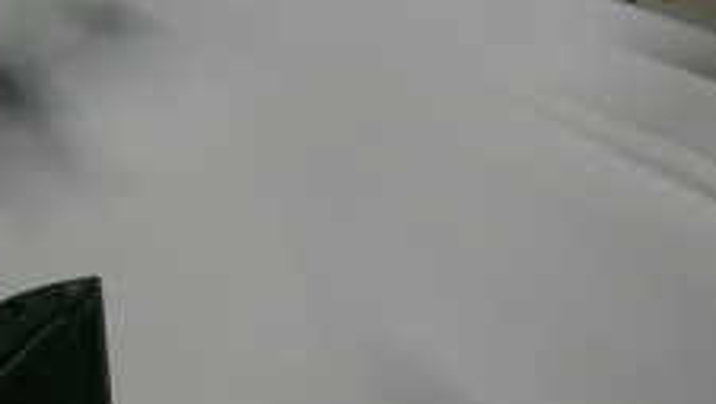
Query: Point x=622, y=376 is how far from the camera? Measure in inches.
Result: 6.4 inches.
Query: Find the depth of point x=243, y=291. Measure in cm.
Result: 22.6 centimeters.
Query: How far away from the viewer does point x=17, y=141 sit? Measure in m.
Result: 0.349 meters.
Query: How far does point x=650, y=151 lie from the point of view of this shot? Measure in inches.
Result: 7.9 inches.
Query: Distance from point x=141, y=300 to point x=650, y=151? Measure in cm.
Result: 17.3 centimeters.
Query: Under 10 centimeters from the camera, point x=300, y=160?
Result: No.
